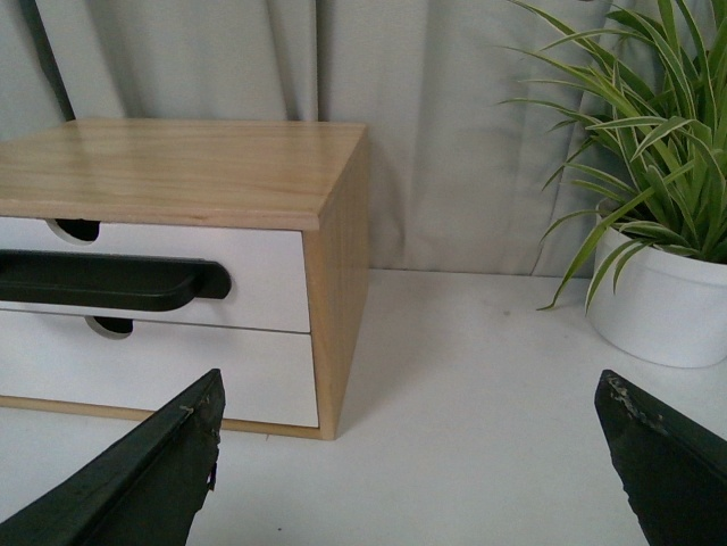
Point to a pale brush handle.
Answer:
Not in view.
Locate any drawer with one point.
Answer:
<267, 267>
